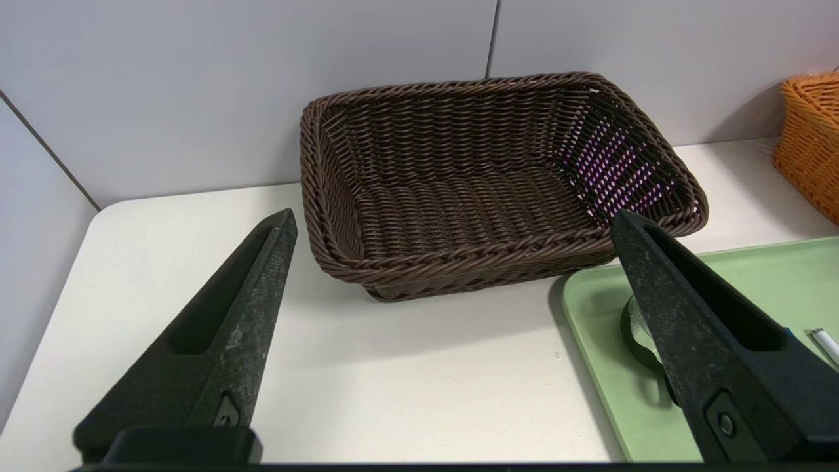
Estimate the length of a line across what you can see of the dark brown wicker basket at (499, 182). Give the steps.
Real span: about 30.0 cm
Edge pixels: (303, 206), (676, 153)
Span in pixels = sqrt((676 - 303)^2 + (206 - 153)^2) = 377 px
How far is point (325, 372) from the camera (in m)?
0.328
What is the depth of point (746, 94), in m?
0.468
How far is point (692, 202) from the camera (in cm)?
31.2
